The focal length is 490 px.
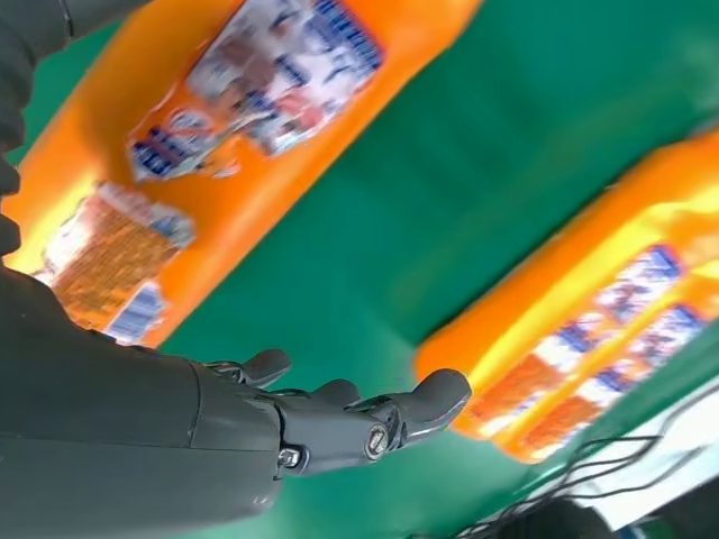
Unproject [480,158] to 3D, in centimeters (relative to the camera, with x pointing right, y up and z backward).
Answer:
(6.5, 6.0, -26.2)

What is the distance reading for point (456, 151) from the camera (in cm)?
25.5

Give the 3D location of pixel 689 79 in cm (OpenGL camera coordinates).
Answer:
(18.0, 10.4, -26.7)

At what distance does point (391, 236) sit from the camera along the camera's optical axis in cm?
28.0

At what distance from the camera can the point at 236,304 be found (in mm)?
280

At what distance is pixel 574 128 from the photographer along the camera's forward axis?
267mm

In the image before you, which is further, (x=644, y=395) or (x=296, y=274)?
(x=644, y=395)

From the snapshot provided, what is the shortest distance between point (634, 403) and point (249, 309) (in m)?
0.464

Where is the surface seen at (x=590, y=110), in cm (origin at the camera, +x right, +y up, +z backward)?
(12.4, 8.5, -26.2)

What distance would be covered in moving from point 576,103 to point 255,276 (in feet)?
0.644

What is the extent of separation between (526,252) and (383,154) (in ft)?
0.435

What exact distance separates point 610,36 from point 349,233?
161 mm

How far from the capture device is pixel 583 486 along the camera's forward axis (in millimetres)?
640

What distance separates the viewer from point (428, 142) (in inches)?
9.71

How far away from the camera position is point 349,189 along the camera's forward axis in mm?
253

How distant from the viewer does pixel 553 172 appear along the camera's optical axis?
28.3cm

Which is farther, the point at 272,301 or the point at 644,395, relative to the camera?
the point at 644,395

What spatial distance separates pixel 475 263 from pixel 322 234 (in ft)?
0.354

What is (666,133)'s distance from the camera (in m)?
0.289

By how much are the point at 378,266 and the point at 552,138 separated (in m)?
0.120
